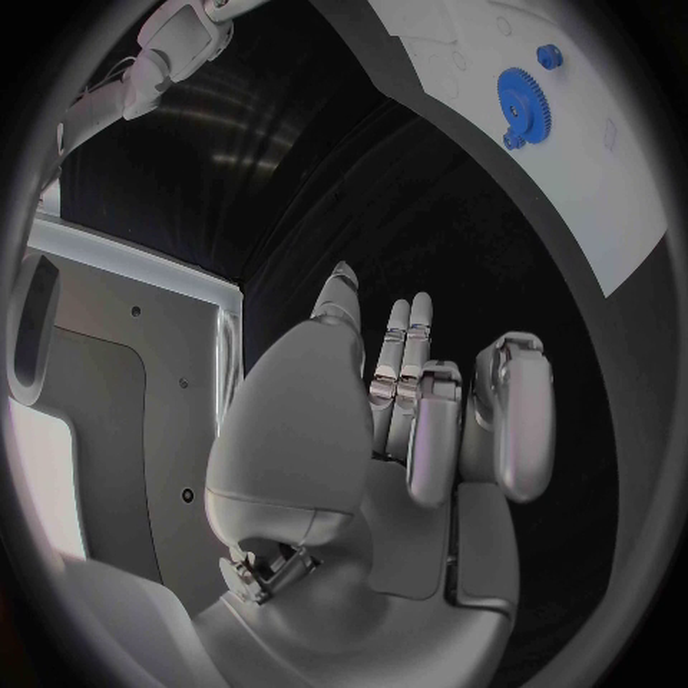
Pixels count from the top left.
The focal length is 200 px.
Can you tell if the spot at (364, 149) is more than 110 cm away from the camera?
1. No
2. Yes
1
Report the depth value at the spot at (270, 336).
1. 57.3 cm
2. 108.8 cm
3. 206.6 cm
2
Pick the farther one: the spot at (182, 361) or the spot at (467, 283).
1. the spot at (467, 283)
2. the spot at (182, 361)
2
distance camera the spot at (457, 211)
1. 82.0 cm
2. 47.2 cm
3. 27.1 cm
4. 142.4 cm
2
